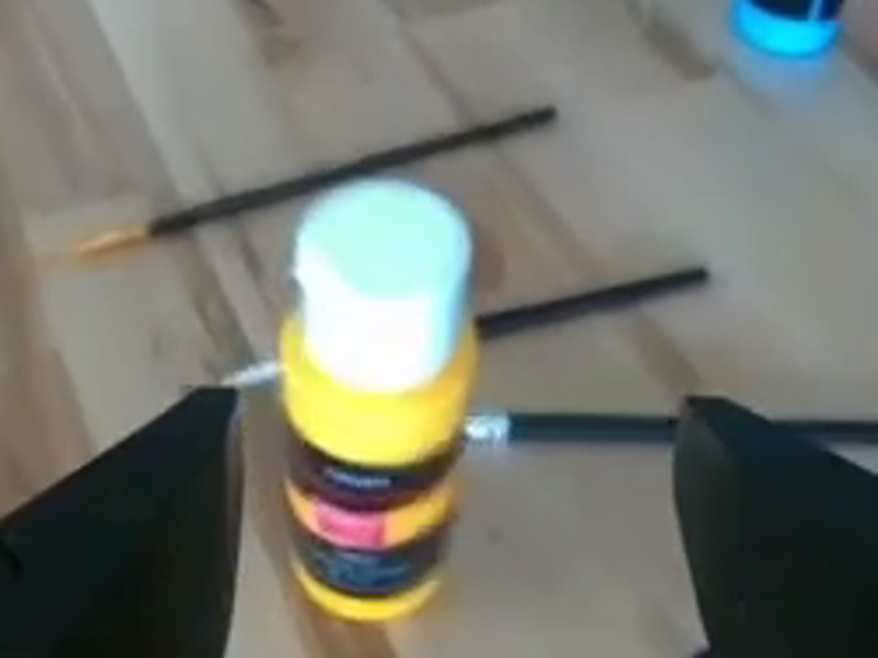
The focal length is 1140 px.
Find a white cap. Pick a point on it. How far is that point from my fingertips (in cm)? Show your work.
Where the fingertips would meet: at (472, 466), depth ≈ 11.0 cm
White cap: at (379, 253), depth ≈ 17.3 cm
Forward = object depth − fingertip depth = 17.3 − 11.0 = 6.3 cm
Right of the fingertips ≈ -0.8 cm
Down from the fingertips ≈ -2.1 cm
Total distance = √(forward² + right² + down²) = √(6.3² + (-0.8)² + (-2.1)²) = 6.7 cm
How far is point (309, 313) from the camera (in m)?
0.18
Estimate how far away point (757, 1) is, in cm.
36.3
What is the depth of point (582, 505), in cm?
25.6
